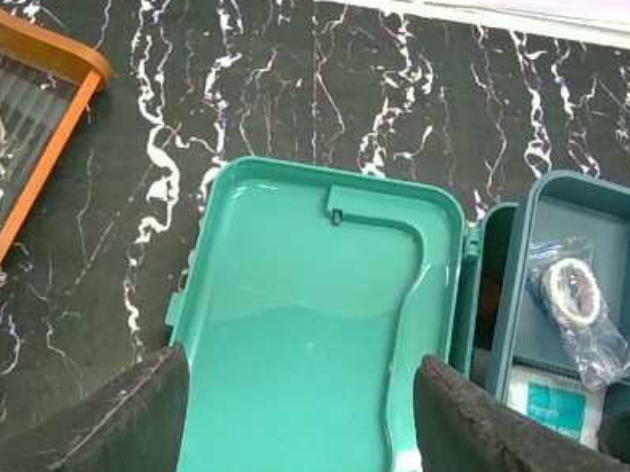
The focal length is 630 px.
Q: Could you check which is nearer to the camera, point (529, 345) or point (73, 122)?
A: Point (529, 345)
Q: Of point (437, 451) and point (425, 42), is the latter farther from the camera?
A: Yes
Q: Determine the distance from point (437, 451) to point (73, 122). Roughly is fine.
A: 399 mm
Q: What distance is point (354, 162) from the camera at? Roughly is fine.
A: 522 mm
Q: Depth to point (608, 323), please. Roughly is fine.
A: 344 mm
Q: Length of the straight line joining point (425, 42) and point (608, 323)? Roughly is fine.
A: 334 mm
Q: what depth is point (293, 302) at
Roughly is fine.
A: 387 mm
